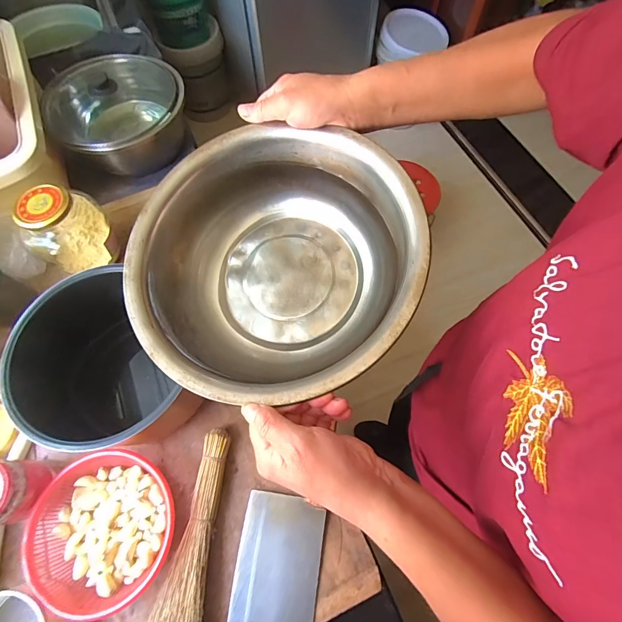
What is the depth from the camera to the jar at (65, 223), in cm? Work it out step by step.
Opposite edges: (14, 222), (109, 223)
Actual size across the line of sight ≈ 15.9 cm
Size in the image = √((109 - 14)² + (223 - 222)²) = 95 px
Focal length ≈ 350 px
Distance = focal length · actual size / size in the image = 350 · 15.9 / 95 = 58.6 cm
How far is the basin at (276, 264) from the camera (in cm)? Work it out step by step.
Opposite edges: (123, 264), (429, 264)
Actual size across the line of sight ≈ 30.6 cm
Size in the image = 429 - 123 = 306 px
Distance = focal length · actual size / size in the image = 350 · 30.6 / 306 = 35.0 cm
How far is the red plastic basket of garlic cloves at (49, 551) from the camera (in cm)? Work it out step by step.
Opposite edges: (95, 452), (95, 621)
Actual size across the line of sight ≈ 22.0 cm
Size in the image = 621 - 452 = 169 px
Distance = focal length · actual size / size in the image = 350 · 22.0 / 169 = 45.6 cm
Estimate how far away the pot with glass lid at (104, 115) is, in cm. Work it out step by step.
Opposite edges: (41, 113), (183, 113)
Actual size across the line of sight ≈ 29.8 cm
Size in the image = 183 - 41 = 142 px
Distance = focal length · actual size / size in the image = 350 · 29.8 / 142 = 73.5 cm
